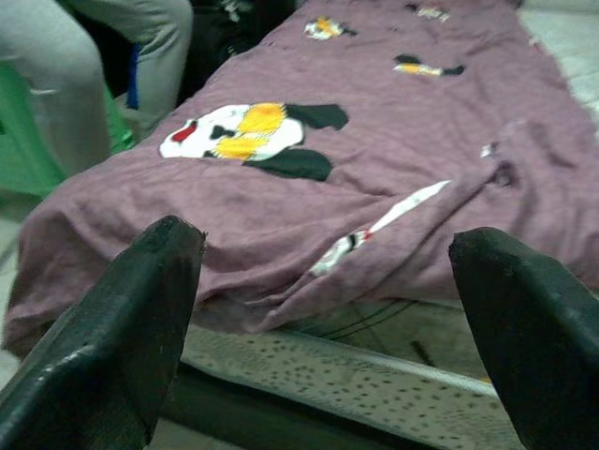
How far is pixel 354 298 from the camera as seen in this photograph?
0.974 ft

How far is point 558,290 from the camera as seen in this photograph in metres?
0.066

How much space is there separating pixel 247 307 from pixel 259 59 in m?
0.602

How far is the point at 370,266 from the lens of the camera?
0.286 metres

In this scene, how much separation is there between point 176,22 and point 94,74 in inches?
14.94

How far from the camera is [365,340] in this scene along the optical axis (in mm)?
348

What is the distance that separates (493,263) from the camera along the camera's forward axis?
0.081m

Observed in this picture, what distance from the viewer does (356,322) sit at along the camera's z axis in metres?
0.338

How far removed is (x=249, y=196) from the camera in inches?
13.77

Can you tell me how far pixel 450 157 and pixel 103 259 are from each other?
15.81 inches

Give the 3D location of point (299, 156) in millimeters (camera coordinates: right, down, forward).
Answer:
(1, -76, 445)

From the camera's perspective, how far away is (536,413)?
0.069m

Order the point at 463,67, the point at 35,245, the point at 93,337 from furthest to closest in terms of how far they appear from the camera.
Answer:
the point at 463,67 → the point at 35,245 → the point at 93,337

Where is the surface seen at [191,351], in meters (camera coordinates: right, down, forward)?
(-0.128, 0.155, 0.463)

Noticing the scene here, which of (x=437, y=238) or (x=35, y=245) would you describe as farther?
(x=35, y=245)

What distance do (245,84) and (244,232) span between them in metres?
0.416

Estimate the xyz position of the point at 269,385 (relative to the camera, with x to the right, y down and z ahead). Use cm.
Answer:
(-3.4, 19.4, 45.7)

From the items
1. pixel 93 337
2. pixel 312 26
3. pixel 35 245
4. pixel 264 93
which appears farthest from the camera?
pixel 312 26

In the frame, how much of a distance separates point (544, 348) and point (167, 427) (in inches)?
27.85

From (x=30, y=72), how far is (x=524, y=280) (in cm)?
81.6

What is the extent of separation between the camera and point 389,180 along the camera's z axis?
0.403 metres

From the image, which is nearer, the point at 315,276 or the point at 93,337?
the point at 93,337

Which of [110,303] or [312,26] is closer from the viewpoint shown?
[110,303]
